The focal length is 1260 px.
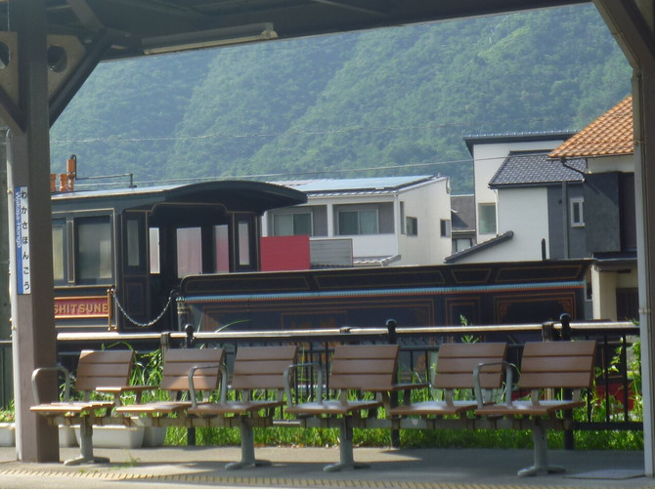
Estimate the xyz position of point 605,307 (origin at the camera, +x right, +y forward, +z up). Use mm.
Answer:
(6411, 29552, -1464)

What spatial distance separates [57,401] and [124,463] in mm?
672

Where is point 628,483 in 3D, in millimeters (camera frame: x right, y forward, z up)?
(1695, 7258, -1353)

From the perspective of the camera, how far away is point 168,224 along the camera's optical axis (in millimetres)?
17455

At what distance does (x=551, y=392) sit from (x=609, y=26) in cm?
337

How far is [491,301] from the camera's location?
14.2m

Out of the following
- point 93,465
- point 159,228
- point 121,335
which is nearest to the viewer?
point 93,465

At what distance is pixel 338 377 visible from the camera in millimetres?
8605

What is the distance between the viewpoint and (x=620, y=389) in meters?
12.1

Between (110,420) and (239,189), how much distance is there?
7.88 meters

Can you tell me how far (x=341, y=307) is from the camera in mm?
15107

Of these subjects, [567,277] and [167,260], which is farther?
[167,260]

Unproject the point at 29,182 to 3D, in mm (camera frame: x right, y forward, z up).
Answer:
(-2165, 9029, 454)

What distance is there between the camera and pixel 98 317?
1657 centimetres

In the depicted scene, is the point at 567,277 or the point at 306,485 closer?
the point at 306,485

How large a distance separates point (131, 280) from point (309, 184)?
35.5 metres

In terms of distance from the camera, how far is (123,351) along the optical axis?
31.0 feet

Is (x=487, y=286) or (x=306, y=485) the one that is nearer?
(x=306, y=485)

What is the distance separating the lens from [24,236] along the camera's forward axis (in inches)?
358

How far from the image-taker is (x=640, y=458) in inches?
337

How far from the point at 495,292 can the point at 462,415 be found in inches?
257

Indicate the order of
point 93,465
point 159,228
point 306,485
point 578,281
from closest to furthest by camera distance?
point 306,485, point 93,465, point 578,281, point 159,228

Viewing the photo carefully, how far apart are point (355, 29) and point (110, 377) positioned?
3.32 metres
